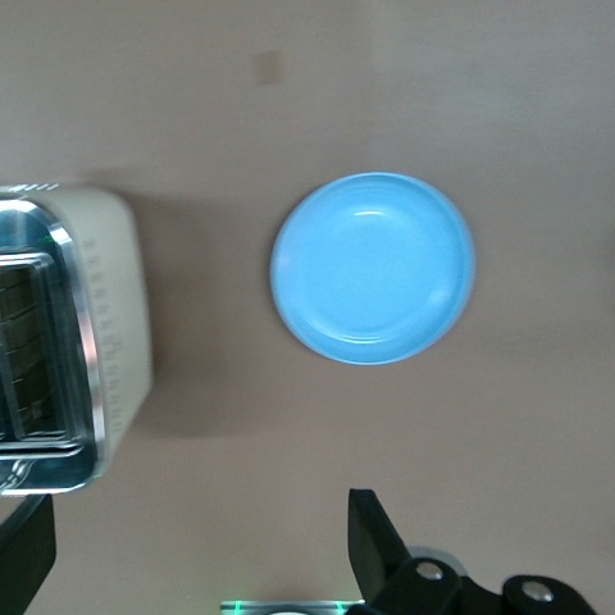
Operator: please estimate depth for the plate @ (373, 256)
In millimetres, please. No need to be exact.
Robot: The depth at the plate is 515 mm.
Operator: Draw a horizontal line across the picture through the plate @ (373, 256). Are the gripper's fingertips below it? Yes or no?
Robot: Yes.
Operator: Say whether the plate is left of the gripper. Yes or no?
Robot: no
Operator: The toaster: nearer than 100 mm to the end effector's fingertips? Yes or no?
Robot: no
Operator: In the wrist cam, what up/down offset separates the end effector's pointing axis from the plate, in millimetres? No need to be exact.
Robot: The vertical component of the plate's offset from the gripper axis, in the wrist image, is 89 mm up.
